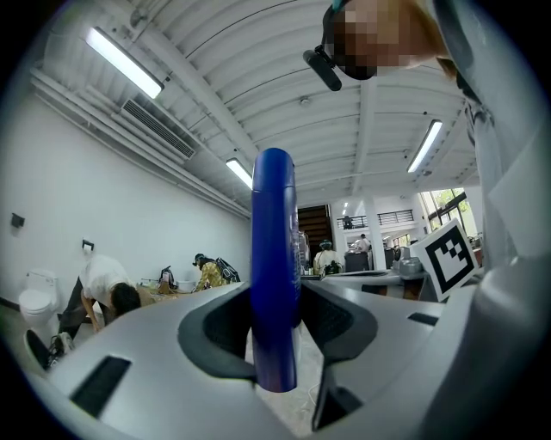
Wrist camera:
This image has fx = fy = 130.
please estimate depth for the spot at (156, 235)
Answer:
1.72m.
please estimate depth for the spot at (240, 217)
Answer:
4.04m.
please estimate depth for the spot at (175, 225)
Answer:
2.08m.
please estimate depth for the spot at (300, 202)
Answer:
3.46m.
please estimate depth for the spot at (308, 174)
Answer:
2.58m.
